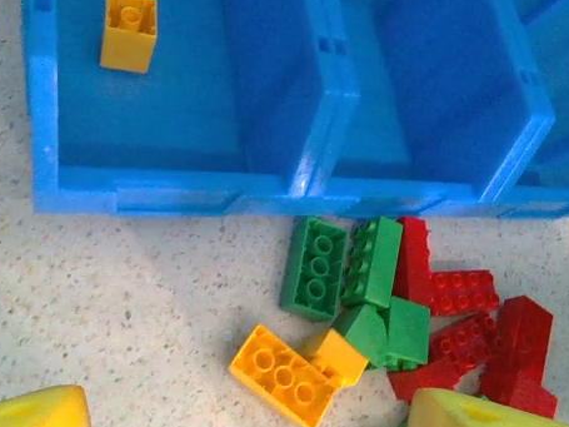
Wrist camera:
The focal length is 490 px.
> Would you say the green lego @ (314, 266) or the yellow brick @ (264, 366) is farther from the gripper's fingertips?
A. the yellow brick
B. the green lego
B
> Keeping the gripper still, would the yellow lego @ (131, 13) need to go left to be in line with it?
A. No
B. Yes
A
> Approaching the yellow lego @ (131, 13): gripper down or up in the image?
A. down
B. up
B
